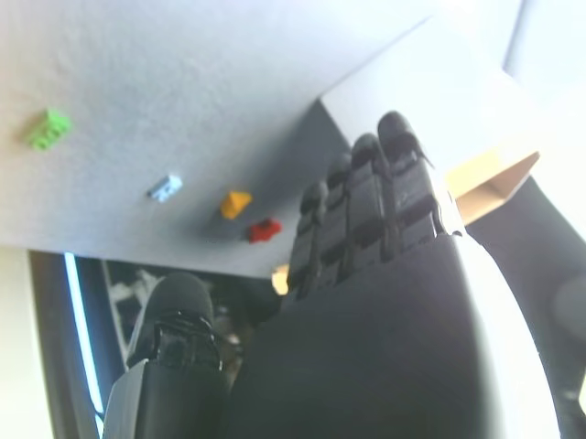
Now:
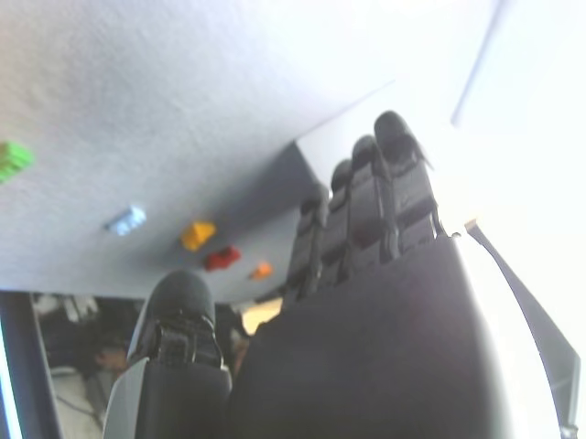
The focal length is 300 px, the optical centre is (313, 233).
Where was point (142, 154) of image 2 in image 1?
[167, 118]
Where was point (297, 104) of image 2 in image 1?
[315, 55]
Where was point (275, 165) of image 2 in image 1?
[302, 127]
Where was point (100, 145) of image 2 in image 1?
[127, 111]
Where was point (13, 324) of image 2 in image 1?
[89, 291]
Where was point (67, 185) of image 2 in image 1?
[105, 152]
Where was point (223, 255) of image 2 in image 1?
[263, 227]
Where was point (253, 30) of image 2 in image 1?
out of view
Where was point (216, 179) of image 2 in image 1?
[244, 144]
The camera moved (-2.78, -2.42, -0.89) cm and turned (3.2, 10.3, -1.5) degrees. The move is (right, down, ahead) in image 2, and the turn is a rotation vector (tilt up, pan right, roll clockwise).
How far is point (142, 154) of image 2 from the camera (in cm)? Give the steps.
In image 1: (167, 118)
Lens distortion: small
With the camera's turn undone = (167, 118) rotated by (-3.2, -10.3, 1.5) degrees = (101, 120)
Parallax in x = 101 − 142 = -41 px
Pixels from centre = 101 − 313 = -212 px
Depth = (focal length × move right − pixels from centre × move ahead) / parallax = (300 × (-2.78) − (-212) × (-0.89)) / (-41) = (-834 − 188.68) / (-41) = -1022.68 / (-41) = 24.9 cm
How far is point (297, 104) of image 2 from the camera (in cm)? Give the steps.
In image 1: (315, 55)
Lens distortion: small
With the camera's turn undone = (315, 55) rotated by (-3.2, -10.3, 1.5) degrees = (266, 74)
Parallax in x = 266 − 297 = -31 px
Pixels from centre = 266 − 313 = -47 px
Depth = (focal length × move right − pixels from centre × move ahead) / parallax = (300 × (-2.78) − (-47) × (-0.89)) / (-31) = (-834 − 41.83) / (-31) = -875.83 / (-31) = 28.3 cm
